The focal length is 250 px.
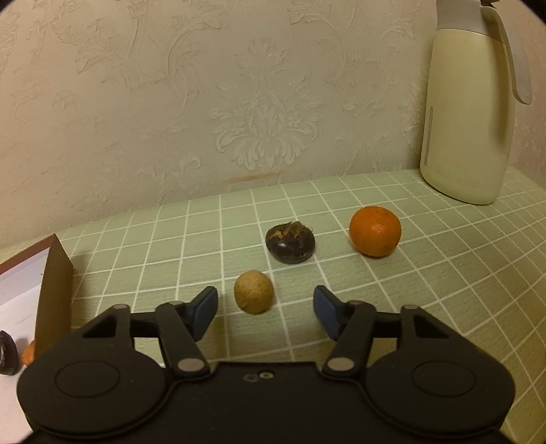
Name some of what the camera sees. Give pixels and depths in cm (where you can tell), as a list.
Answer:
- dark fruit (7, 352)
- tablecloth (427, 290): 16.2 cm
- box (55, 283): 15.9 cm

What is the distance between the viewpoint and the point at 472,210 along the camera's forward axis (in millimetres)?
236

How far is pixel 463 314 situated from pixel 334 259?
0.12 meters

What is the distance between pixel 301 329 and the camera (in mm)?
153

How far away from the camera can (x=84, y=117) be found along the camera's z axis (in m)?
0.24

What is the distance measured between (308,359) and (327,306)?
0.142 feet

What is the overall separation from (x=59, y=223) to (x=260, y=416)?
0.43 metres

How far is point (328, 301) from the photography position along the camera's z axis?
0.387 ft

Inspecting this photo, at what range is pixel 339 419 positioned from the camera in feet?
0.14

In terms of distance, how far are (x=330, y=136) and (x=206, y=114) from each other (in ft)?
0.54

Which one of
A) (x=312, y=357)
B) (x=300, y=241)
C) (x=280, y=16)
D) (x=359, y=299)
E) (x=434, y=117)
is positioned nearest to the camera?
(x=312, y=357)

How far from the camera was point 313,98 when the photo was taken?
28.4 cm

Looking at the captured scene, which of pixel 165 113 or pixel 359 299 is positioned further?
pixel 165 113

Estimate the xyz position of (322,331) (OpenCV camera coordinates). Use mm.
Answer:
(35, 63, 150)

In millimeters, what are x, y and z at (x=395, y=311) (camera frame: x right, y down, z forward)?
(88, 55, 153)

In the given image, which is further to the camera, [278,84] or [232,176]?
[232,176]

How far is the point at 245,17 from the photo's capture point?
21.4 cm

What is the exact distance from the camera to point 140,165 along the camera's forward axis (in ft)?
0.96
